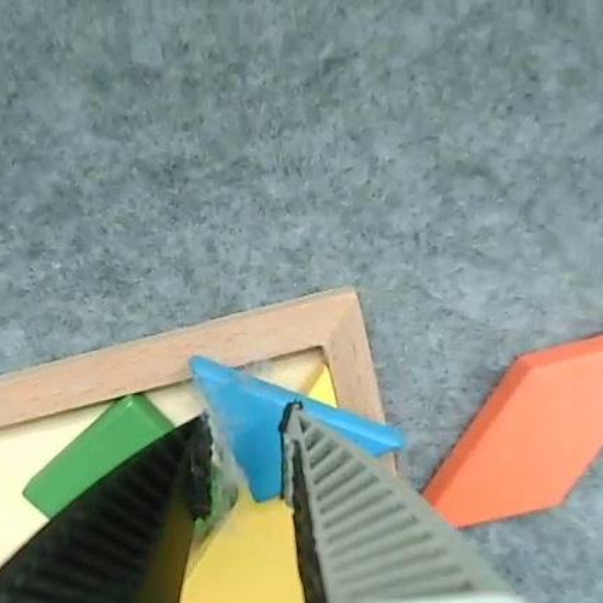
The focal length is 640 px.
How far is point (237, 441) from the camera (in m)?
0.136
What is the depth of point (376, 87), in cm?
13.5
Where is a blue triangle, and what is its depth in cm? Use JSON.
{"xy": [246, 403], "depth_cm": 13.3}
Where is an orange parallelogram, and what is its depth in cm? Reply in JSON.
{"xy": [561, 400], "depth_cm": 14.3}
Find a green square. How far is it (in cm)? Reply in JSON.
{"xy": [132, 424], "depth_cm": 14.3}
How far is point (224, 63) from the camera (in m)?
0.133
